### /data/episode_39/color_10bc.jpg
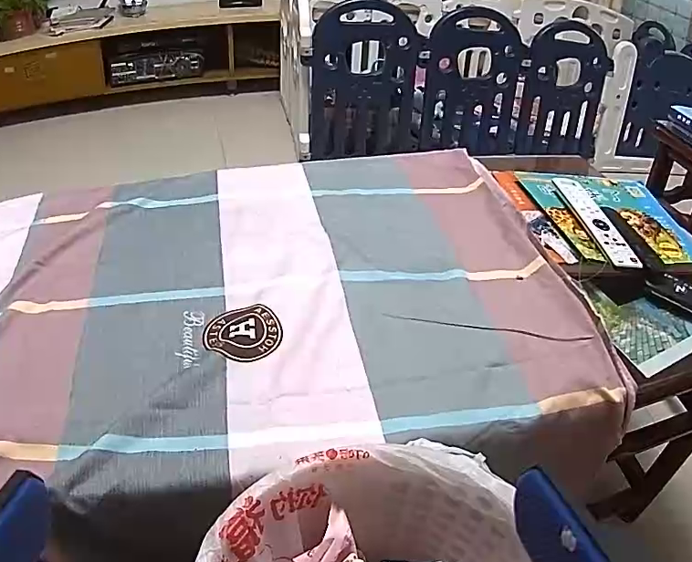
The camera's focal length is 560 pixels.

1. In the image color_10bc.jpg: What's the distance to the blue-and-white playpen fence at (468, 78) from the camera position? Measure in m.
1.79 m
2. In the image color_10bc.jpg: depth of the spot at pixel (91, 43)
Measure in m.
2.11 m
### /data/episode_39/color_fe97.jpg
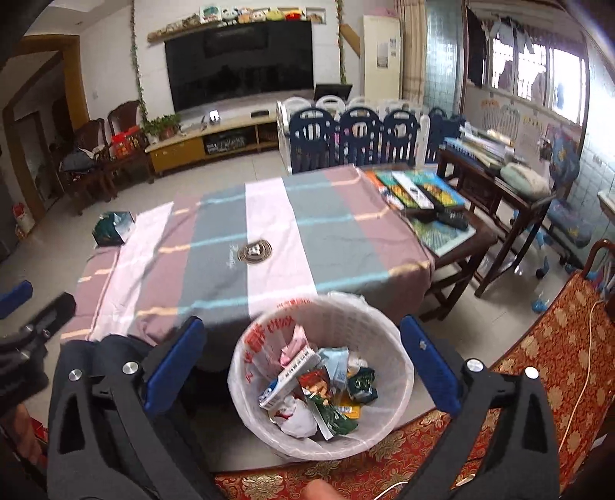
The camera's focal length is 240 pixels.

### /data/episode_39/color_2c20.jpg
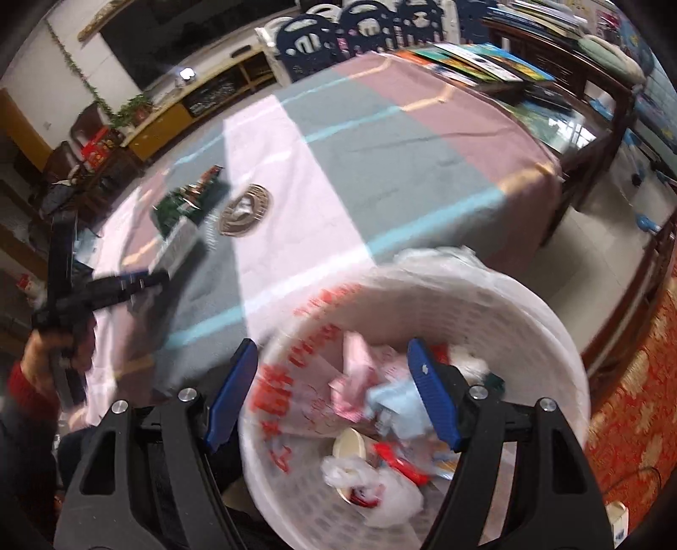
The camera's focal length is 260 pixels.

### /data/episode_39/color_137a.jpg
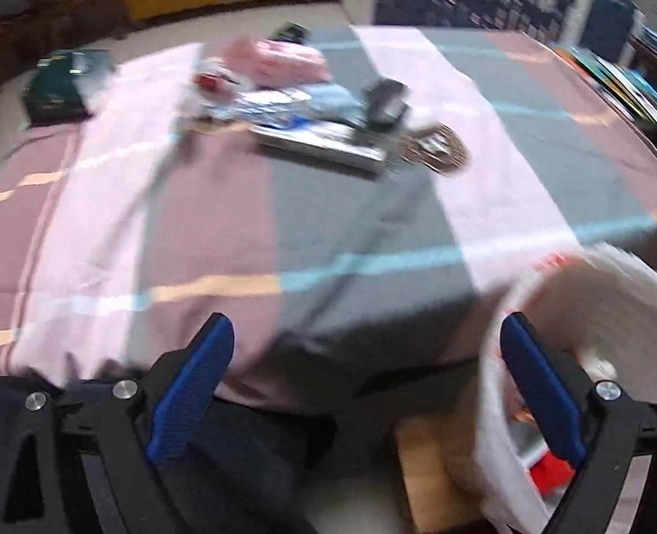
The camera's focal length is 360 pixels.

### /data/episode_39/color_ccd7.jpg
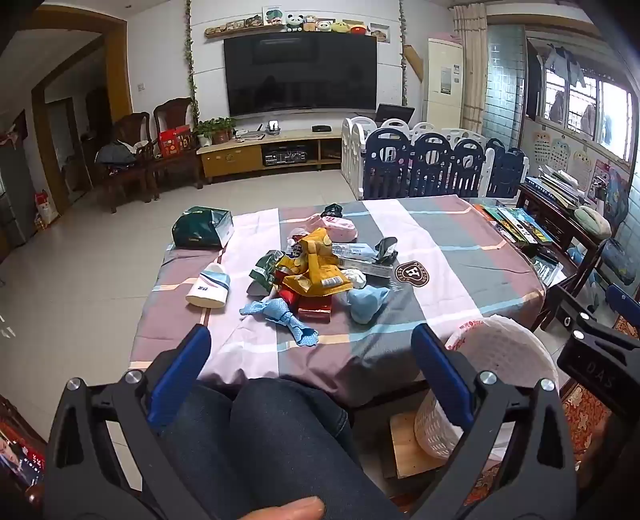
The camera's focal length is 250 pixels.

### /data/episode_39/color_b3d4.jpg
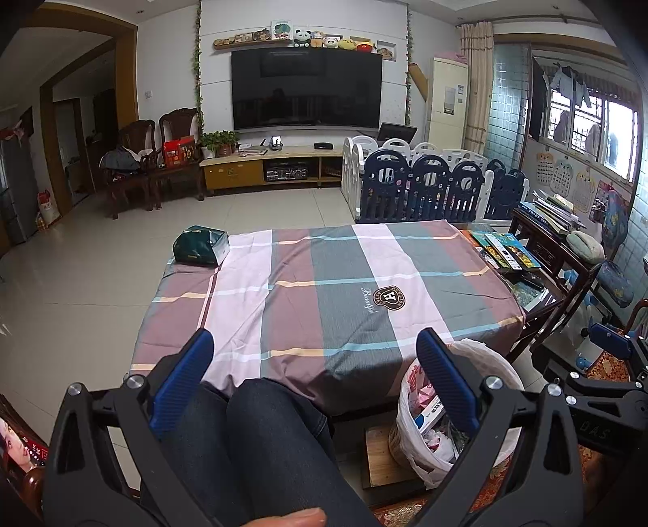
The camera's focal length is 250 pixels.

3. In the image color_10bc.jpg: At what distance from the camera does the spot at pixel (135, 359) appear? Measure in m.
0.52 m
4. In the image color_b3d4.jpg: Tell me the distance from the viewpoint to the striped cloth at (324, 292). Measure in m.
0.59 m
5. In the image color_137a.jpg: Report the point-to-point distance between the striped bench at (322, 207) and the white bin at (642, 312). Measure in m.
0.35 m
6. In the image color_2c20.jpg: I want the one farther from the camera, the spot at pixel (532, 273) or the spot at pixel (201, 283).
the spot at pixel (532, 273)
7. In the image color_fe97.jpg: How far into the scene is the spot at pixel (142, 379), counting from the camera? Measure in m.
0.06 m
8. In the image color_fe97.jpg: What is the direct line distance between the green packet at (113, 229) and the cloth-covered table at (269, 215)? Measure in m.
0.51 m
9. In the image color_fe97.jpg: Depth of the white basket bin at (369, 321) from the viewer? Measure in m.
0.39 m
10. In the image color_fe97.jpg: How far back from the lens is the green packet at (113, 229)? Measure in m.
0.56 m
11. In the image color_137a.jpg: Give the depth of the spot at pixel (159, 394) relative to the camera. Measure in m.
0.08 m
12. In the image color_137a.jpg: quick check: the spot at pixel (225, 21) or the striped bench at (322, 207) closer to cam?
the striped bench at (322, 207)
